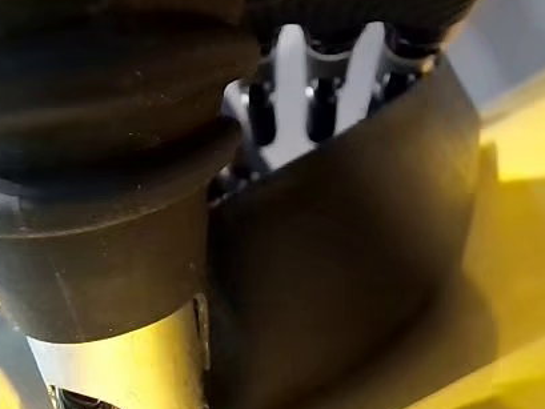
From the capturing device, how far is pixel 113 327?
6.8cm

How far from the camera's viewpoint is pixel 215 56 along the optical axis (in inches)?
2.26

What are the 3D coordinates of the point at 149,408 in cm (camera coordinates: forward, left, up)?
(7.2, 2.2, -3.6)

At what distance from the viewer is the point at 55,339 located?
6.8cm

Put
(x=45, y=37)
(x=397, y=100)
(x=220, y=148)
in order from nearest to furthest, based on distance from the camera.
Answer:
(x=45, y=37) < (x=220, y=148) < (x=397, y=100)

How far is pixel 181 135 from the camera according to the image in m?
0.061

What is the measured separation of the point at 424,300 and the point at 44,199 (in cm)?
12.3

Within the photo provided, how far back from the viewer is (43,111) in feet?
0.153

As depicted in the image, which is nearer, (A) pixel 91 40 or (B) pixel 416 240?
(A) pixel 91 40

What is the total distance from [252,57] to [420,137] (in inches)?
2.99

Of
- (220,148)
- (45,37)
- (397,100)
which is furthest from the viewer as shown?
(397,100)

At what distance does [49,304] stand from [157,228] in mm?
22

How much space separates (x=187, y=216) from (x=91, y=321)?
23 mm

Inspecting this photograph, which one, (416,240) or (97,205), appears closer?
(97,205)

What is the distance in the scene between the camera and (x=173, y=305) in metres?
0.069

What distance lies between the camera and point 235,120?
71 mm

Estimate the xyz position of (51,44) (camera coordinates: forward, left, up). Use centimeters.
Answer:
(4.5, 2.5, 1.8)

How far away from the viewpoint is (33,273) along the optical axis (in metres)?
0.063

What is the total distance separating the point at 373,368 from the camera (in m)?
0.130

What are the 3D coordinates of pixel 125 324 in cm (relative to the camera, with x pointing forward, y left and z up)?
(6.8, 2.4, -2.0)

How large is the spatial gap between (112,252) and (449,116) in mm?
119

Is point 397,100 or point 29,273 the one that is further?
point 397,100
